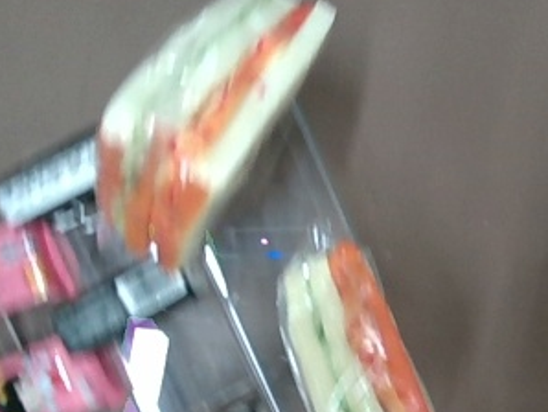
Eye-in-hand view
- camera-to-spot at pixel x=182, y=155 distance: 10.5 in
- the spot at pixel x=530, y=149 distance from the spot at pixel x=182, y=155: 12.9 in
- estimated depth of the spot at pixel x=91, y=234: 19.0 in
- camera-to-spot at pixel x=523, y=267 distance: 19.9 in
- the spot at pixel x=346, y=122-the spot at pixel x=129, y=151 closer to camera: The spot at pixel x=129, y=151
